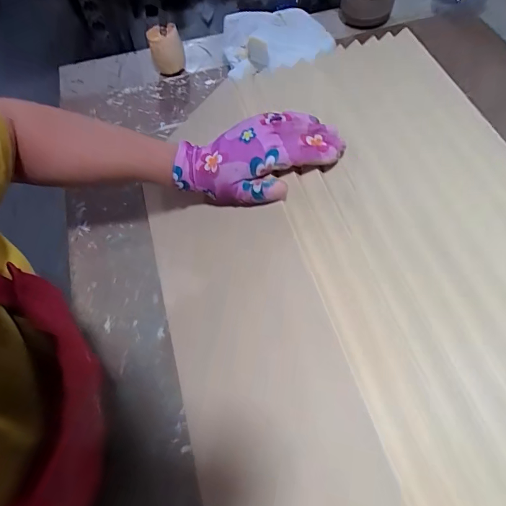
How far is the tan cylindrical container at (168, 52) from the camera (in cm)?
70.1
